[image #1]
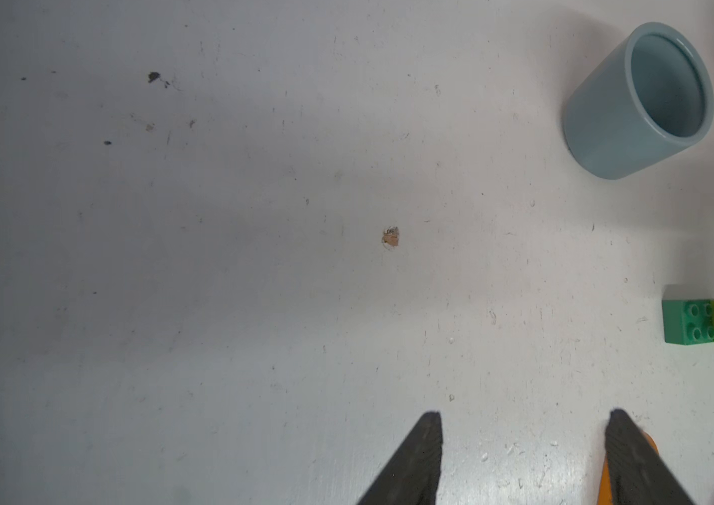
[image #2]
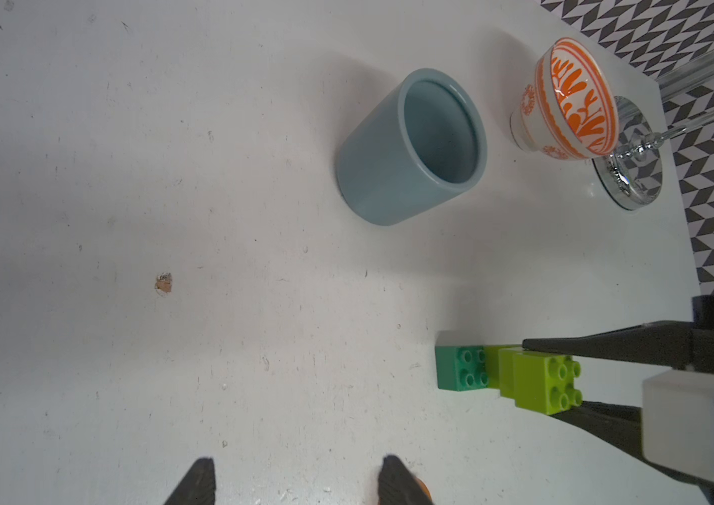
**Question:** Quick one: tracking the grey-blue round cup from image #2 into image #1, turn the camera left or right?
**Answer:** right

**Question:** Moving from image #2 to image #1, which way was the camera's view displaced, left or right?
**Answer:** left

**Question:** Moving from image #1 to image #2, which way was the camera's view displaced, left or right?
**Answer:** right

